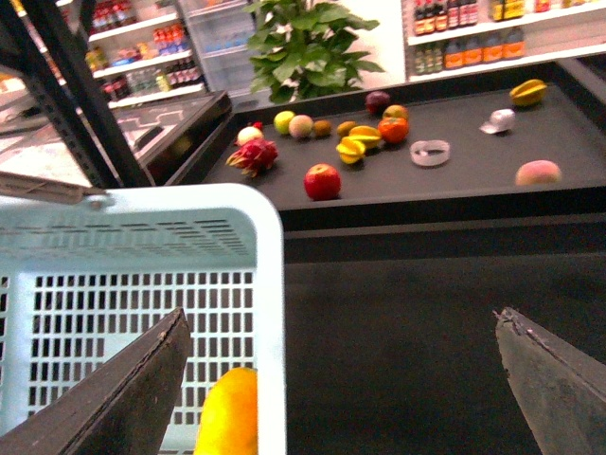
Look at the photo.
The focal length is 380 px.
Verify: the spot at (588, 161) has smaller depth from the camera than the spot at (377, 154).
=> yes
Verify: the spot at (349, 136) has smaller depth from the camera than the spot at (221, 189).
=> no
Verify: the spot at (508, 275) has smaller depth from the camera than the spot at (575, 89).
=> yes
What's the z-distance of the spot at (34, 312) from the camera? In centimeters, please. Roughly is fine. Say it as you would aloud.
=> forty-five centimetres
